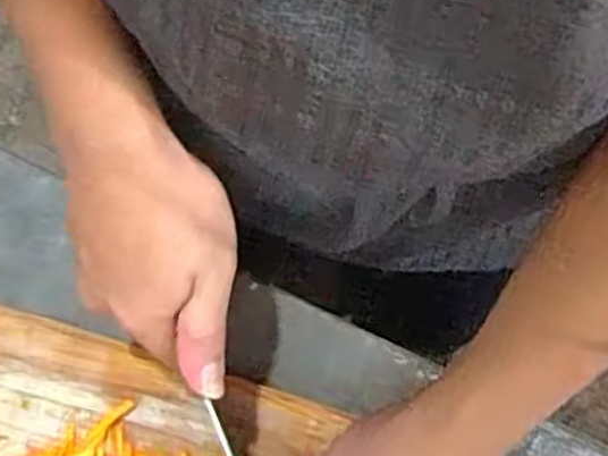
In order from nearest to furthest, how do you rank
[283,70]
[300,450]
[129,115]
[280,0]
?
[280,0] → [283,70] → [129,115] → [300,450]

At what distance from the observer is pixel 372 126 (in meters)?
0.263

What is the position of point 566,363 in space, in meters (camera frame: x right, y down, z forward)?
(0.103, 0.052, 0.305)

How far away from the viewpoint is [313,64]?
0.240 meters

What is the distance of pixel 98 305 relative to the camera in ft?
1.173

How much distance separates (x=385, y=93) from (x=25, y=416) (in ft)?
0.940

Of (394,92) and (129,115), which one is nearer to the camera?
(394,92)

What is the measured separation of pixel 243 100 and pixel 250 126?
0.019m

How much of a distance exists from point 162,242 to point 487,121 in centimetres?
15.4

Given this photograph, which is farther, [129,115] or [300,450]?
[300,450]

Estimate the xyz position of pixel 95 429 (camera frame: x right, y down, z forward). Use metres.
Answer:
(-0.112, 0.106, 0.415)

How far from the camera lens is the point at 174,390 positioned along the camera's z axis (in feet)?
1.384

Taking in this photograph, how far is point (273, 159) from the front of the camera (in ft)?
1.025

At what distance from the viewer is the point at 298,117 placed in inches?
10.54

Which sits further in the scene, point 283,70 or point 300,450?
point 300,450

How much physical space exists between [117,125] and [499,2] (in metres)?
0.179

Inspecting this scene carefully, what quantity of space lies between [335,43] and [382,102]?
30 mm

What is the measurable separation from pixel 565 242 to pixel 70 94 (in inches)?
8.41

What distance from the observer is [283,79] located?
251mm

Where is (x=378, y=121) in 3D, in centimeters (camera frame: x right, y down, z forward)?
(2.6, -3.7, 26.0)

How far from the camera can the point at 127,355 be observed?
1.394 ft

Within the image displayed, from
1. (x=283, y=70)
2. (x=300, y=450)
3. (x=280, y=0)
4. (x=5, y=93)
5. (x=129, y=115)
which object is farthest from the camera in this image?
(x=5, y=93)

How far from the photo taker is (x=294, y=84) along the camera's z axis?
0.824 feet
